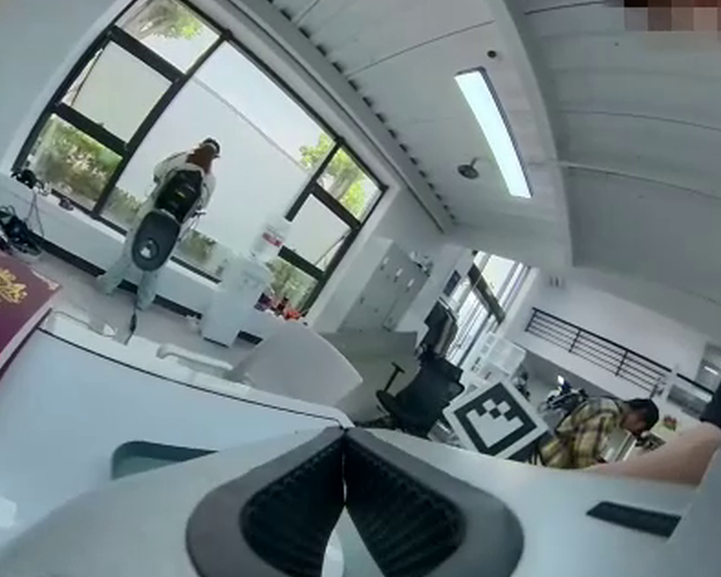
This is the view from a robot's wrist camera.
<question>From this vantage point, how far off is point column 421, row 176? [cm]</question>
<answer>Around 356 cm</answer>
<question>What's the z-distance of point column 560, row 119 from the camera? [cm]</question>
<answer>Around 161 cm</answer>
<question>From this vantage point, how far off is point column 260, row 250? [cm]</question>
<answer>Around 243 cm</answer>
